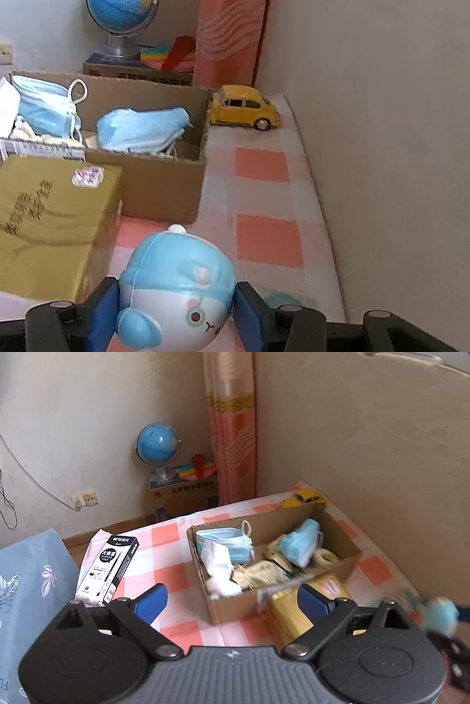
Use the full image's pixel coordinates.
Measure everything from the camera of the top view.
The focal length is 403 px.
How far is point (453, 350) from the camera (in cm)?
6.4
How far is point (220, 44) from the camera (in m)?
0.857
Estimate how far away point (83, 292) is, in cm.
21.0
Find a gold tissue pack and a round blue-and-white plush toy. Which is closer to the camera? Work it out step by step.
Gold tissue pack: pixel (34, 224), depth ~ 23.5 cm
Round blue-and-white plush toy: pixel (177, 298), depth ~ 12.2 cm
Compare the depths: 12.2 < 23.5
Closer to the camera: round blue-and-white plush toy
